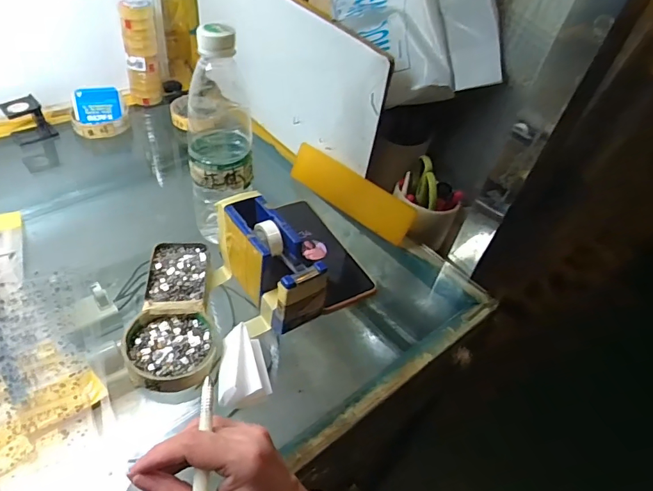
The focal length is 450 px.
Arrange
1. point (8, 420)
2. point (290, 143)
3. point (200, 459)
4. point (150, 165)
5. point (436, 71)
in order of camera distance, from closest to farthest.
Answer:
point (200, 459), point (8, 420), point (436, 71), point (290, 143), point (150, 165)

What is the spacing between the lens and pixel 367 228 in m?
0.578

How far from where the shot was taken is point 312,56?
1.854ft

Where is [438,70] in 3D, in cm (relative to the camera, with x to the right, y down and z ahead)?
(12.2, -19.1, 50.7)

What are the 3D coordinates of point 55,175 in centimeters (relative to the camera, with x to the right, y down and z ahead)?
(-48.6, -12.5, 77.2)

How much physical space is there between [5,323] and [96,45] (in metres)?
0.526

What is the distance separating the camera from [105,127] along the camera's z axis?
644mm

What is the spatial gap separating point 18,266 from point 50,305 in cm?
6.6

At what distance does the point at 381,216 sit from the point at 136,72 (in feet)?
1.512

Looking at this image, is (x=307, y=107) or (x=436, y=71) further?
(x=307, y=107)

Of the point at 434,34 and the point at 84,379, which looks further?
the point at 434,34

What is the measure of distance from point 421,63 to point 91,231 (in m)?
0.606

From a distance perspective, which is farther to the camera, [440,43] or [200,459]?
[440,43]

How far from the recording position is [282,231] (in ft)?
1.411

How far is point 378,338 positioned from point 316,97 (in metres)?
0.351

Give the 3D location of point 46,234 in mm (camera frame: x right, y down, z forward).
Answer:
(-480, -18, 733)

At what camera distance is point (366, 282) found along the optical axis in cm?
69.6

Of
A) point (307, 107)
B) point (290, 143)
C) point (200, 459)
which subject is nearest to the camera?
point (200, 459)

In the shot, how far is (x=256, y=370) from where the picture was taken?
1.241 feet

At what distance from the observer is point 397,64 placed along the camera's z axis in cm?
52.5

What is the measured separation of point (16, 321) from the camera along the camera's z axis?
40.1cm

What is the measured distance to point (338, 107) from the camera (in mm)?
562

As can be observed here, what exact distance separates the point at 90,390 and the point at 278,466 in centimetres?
18.0
